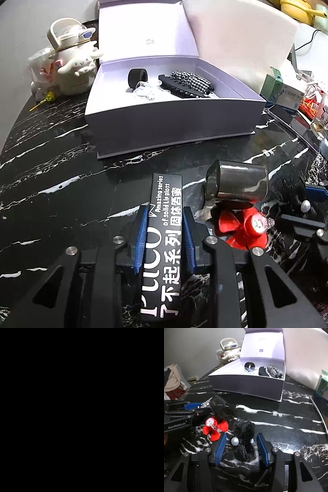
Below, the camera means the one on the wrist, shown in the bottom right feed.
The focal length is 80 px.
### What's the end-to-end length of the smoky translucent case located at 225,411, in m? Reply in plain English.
The longest visible dimension of the smoky translucent case located at 225,411 is 0.058 m.

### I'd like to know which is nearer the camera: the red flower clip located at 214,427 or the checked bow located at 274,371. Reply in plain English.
Comparing how far the red flower clip located at 214,427 and the checked bow located at 274,371 are from the camera, the nearer is the red flower clip.

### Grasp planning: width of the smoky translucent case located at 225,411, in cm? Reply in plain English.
The smoky translucent case located at 225,411 measures 2.8 cm across.

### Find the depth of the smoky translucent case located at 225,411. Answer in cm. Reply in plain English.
Looking through the camera, the smoky translucent case located at 225,411 is about 13.4 cm away.

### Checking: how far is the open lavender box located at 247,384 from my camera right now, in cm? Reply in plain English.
In this image, the depth of the open lavender box located at 247,384 is roughly 18.1 cm.

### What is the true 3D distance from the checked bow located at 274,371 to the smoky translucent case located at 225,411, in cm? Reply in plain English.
distance from the checked bow located at 274,371 to the smoky translucent case located at 225,411 is roughly 23.3 cm

